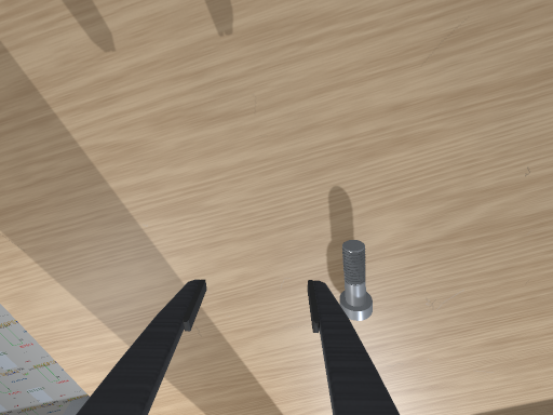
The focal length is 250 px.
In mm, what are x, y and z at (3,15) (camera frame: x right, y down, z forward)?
(-106, -75, 99)

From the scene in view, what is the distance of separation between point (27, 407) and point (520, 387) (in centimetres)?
189.2

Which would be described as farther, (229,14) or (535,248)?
(535,248)

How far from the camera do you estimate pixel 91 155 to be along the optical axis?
0.12 metres

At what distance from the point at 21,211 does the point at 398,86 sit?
195 millimetres

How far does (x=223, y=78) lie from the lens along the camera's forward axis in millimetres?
110

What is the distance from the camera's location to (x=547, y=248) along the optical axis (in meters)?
0.15

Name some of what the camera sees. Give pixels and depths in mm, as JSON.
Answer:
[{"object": "bolt", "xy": [355, 282], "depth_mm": 138}]

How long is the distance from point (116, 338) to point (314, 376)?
143 millimetres

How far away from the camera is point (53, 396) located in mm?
1180

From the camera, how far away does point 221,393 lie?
0.20 m

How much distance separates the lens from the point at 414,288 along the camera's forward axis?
159 mm

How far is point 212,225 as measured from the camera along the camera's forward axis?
13.8 cm

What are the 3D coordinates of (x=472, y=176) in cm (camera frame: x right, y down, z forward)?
(10.1, -1.6, 13.1)

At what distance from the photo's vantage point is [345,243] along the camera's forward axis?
13.7 centimetres

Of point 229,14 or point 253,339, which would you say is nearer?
point 229,14

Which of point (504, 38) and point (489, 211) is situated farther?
point (489, 211)

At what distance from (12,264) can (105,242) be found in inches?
2.23
